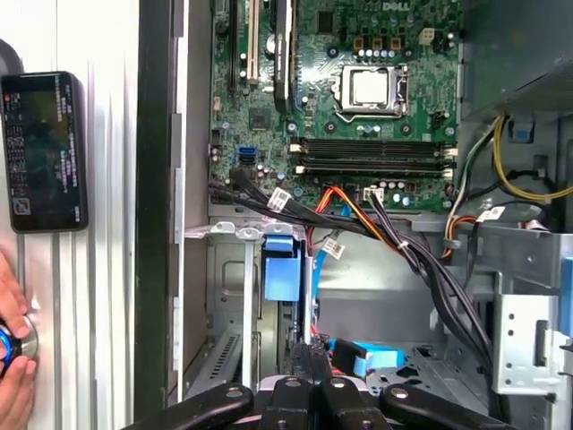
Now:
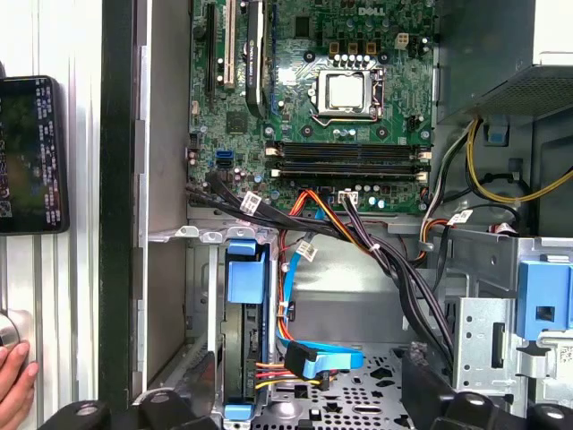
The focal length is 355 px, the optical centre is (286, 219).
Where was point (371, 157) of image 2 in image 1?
[395, 153]
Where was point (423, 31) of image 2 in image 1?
[448, 27]
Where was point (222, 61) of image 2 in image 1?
[245, 56]
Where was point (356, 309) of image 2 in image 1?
[379, 307]
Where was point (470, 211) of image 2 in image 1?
[502, 208]
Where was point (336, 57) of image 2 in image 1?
[360, 53]
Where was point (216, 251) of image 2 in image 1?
[252, 247]
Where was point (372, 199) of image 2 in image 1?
[396, 196]
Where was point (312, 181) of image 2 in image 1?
[335, 178]
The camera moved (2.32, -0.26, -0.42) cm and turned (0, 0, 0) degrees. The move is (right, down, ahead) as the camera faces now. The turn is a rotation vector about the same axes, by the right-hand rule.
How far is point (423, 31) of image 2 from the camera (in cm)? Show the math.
Match in image 1: (448, 27)
Lens distortion: small
Corrected for the turn = (448, 27) rotated by (0, 0, 0) degrees = (448, 27)
Disparity in x = 448 - 423 = 25 px
Pixels from centre = 448 - 286 = 162 px
Depth = (focal length * move right - pixels from centre * move ahead) / disparity = (355 * 2.32 - 162 * (-0.42)) / 25 = (823.6 - (-68.04)) / 25 = 891.64 / 25 = 35.7 cm
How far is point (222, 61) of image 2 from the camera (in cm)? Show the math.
Match in image 1: (245, 56)
Lens distortion: small
Corrected for the turn = (245, 56) rotated by (0, 0, 0) degrees = (245, 56)
Disparity in x = 245 - 222 = 23 px
Pixels from centre = 245 - 286 = -41 px
Depth = (focal length * move right - pixels from centre * move ahead) / disparity = (355 * 2.32 - (-41) * (-0.42)) / 23 = (823.6 - 17.22) / 23 = 806.38 / 23 = 35.1 cm
